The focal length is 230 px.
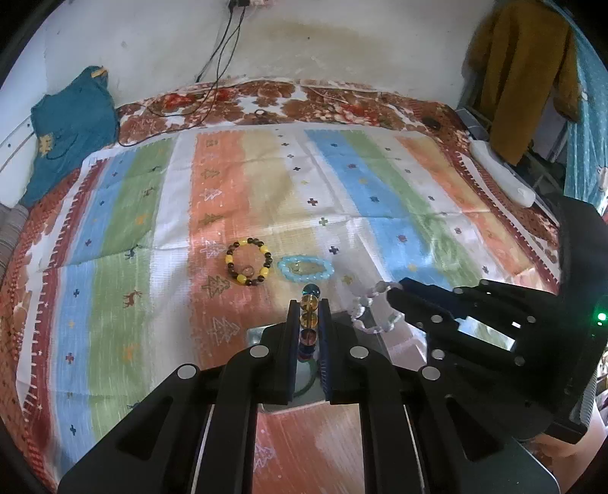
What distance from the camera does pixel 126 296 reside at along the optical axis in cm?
26.4

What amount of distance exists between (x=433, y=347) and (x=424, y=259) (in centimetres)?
32.2

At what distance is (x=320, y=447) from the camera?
0.194 metres

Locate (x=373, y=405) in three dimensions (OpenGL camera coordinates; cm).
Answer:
(1.8, -4.2, -5.2)

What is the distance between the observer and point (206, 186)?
0.427 m

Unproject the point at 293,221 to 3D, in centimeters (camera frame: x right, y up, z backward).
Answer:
(-2.4, 5.0, -40.0)

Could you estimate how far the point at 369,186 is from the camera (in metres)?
0.504

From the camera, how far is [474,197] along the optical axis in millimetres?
601

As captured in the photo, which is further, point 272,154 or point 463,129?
point 463,129

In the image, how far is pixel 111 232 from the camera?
0.322 metres

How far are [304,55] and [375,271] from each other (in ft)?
2.943

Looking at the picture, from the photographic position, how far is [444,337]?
0.113 meters

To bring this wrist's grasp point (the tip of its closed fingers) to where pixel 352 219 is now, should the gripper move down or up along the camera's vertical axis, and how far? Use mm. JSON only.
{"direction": "up", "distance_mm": 92}

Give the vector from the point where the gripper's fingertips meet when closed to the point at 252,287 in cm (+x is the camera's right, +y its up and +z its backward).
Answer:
(-7.9, -1.7, -19.1)

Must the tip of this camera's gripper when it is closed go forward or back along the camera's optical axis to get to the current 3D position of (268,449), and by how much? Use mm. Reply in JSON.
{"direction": "forward", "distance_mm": 56}

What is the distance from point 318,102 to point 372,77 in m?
0.354

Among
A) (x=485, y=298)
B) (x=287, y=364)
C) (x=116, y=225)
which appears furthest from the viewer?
(x=116, y=225)

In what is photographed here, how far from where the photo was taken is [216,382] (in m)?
0.065

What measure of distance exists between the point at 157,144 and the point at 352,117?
66.1 centimetres

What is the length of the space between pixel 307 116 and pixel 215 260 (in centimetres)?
61.9

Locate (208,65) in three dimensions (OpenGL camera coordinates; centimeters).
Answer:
(-38.8, 72.0, -63.1)

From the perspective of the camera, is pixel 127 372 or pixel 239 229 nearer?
pixel 127 372

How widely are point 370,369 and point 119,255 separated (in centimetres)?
41.0

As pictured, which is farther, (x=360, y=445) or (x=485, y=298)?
(x=360, y=445)

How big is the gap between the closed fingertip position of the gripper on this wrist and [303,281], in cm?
20.8

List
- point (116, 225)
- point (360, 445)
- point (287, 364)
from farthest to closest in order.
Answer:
1. point (116, 225)
2. point (360, 445)
3. point (287, 364)

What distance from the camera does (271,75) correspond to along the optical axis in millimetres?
745
